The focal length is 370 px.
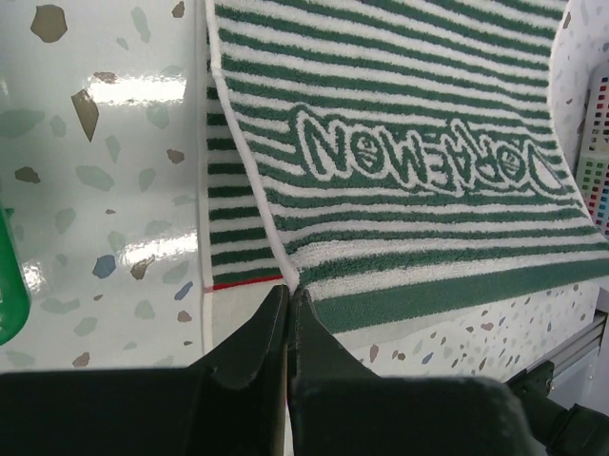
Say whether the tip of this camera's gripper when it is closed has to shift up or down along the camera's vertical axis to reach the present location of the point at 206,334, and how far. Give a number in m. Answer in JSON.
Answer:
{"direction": "down", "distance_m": 0.054}

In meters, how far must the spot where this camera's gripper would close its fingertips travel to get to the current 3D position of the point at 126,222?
0.138

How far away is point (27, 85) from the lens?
0.189 metres

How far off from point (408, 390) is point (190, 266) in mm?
245

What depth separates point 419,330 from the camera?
1.366 ft

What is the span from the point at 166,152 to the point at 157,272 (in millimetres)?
79

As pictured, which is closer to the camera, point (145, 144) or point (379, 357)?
point (145, 144)

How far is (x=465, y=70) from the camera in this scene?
1.065ft

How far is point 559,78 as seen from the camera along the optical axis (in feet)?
1.449

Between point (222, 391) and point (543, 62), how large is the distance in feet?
1.511

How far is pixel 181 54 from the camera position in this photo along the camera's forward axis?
0.732ft

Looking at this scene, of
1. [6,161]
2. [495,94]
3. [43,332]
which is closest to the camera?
[6,161]

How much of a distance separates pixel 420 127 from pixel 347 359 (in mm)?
238

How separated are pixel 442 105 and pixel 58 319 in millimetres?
314

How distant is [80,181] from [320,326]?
0.602ft

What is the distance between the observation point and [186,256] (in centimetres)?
25.6

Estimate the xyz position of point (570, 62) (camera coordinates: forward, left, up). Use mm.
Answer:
(444, -315, 205)

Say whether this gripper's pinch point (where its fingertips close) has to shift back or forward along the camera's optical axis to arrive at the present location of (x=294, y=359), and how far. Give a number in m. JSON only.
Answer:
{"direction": "back", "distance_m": 0.070}

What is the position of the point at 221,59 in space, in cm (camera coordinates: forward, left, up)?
(22.7, 5.5, 10.6)

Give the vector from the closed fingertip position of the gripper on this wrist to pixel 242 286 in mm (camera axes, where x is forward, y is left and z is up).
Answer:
(136, 44, -18)

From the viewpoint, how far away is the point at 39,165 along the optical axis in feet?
0.656

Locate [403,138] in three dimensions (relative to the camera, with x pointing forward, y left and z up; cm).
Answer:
(26.7, -6.7, 6.7)

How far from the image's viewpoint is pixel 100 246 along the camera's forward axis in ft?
0.740

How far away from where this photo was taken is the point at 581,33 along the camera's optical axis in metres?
0.442

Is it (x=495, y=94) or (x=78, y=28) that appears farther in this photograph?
(x=495, y=94)

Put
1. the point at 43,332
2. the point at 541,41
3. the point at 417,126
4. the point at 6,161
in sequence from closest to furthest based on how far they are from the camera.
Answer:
1. the point at 6,161
2. the point at 43,332
3. the point at 417,126
4. the point at 541,41

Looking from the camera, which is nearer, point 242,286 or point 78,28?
point 78,28
